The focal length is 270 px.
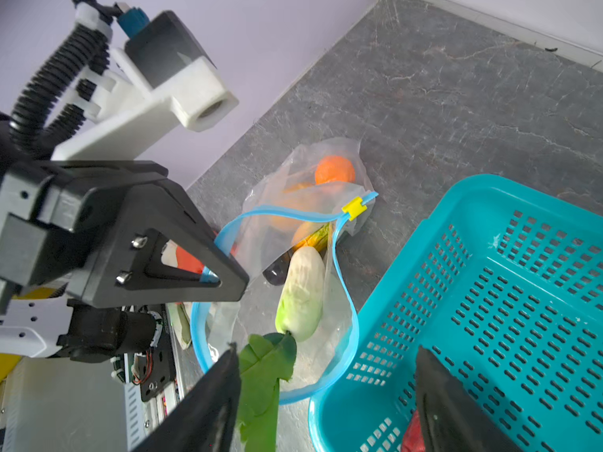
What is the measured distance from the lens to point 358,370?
0.820 ft

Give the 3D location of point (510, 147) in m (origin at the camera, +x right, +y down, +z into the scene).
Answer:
(0.264, -0.093, 0.309)

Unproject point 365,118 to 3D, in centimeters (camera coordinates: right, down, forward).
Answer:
(11.2, -17.4, 44.5)

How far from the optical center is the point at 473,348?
269mm

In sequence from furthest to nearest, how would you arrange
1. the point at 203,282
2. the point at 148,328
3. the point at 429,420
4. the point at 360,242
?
1. the point at 148,328
2. the point at 360,242
3. the point at 203,282
4. the point at 429,420

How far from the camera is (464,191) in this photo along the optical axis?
22.5 centimetres

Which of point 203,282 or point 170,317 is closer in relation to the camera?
point 203,282

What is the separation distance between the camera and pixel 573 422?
216 mm

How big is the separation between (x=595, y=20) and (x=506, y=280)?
1.061 feet

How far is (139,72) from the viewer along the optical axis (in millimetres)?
138

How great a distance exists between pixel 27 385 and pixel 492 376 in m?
0.94

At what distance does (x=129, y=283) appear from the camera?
164 mm

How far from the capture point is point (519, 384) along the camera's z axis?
0.24 metres

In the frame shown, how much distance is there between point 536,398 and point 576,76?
35.3cm

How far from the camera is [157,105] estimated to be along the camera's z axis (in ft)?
0.47

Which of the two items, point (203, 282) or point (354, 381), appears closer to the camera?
point (203, 282)

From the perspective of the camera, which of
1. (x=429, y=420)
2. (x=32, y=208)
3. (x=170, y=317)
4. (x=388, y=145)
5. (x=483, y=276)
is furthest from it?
(x=170, y=317)

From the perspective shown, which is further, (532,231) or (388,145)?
(388,145)

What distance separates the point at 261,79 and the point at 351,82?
233mm

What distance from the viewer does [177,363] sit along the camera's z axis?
19.14 inches

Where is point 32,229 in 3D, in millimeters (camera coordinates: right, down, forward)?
(-113, 1, 125)

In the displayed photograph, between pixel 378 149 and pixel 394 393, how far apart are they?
30.9 centimetres

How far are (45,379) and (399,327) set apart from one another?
804mm
